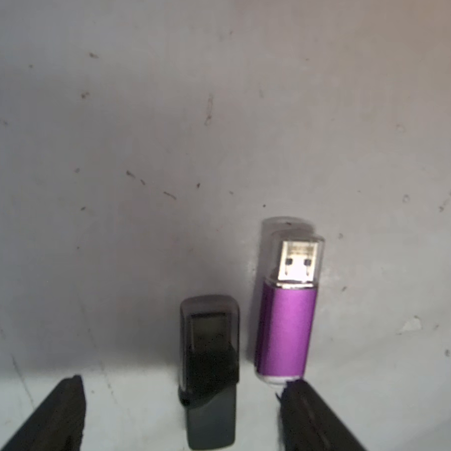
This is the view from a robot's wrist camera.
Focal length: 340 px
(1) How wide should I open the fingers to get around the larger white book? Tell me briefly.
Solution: I don't see a larger white book.
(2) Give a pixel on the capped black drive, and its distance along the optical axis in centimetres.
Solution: (209, 371), 10.9cm
